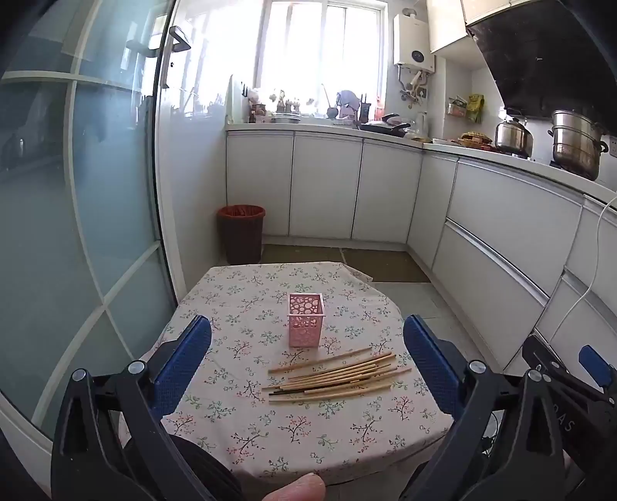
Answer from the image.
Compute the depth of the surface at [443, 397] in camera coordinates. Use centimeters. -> 7 centimeters
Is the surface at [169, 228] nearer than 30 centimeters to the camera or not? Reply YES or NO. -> NO
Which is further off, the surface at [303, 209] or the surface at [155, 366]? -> the surface at [303, 209]
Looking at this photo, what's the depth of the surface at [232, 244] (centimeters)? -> 125 centimeters
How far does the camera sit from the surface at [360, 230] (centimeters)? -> 153 centimeters
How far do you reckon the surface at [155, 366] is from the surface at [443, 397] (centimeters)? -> 11 centimeters
